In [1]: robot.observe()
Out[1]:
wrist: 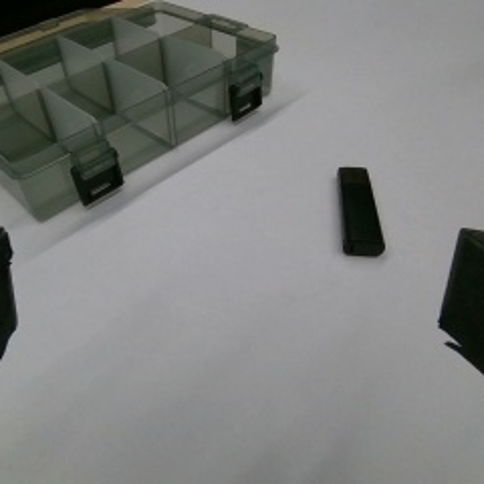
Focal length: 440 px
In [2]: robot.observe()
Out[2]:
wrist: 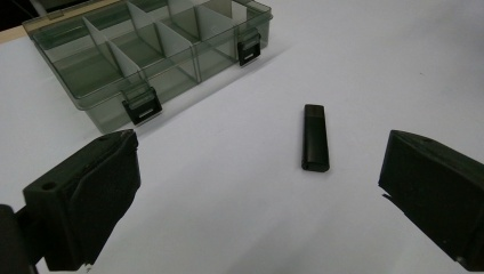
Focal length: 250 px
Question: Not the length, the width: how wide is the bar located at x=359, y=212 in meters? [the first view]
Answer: 0.017 m

